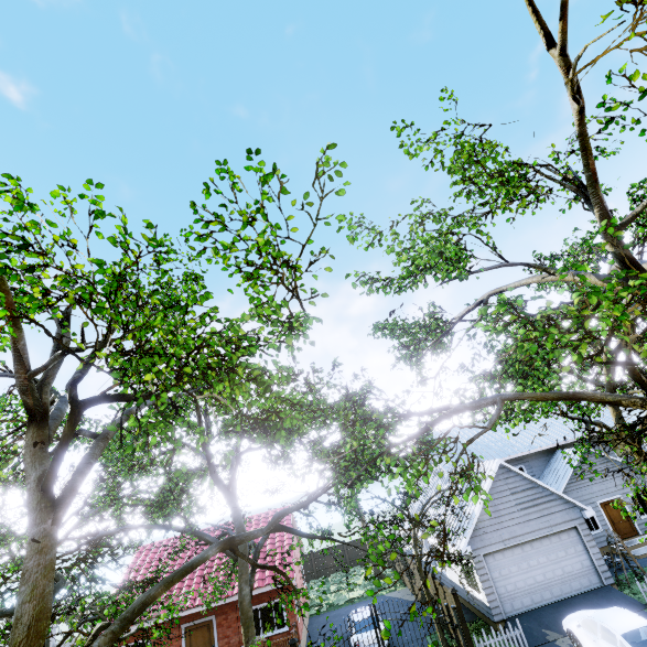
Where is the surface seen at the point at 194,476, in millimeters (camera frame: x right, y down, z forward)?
(-1839, 2184, 5063)

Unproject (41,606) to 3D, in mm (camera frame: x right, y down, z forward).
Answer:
(-3920, 3934, 4956)

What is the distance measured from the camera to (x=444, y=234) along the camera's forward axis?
905cm

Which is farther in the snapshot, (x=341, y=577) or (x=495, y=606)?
(x=341, y=577)

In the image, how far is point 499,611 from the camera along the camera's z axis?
15.9m

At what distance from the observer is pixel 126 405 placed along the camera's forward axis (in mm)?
5566

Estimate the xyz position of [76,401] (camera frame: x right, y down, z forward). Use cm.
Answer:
(-403, 127, 579)

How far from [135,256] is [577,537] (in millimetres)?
22443

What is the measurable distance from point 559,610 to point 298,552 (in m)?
17.1

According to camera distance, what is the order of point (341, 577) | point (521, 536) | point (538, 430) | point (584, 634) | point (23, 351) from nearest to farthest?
point (23, 351) → point (584, 634) → point (521, 536) → point (538, 430) → point (341, 577)

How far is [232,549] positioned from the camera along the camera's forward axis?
687 cm

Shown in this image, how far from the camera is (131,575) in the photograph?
21.4m

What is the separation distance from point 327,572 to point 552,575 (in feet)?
88.6

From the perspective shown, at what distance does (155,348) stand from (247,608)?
11.6m

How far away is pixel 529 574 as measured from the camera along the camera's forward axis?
16552 mm

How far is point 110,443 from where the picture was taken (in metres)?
13.7

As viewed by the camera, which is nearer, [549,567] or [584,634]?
[584,634]

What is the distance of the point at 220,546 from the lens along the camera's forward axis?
6733mm

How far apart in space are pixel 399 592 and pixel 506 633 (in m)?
10.8

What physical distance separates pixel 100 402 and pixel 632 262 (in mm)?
10159

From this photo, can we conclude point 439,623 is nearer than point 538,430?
Yes

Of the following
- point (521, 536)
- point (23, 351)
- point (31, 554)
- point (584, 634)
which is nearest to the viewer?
point (31, 554)

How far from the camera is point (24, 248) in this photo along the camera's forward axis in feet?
16.1
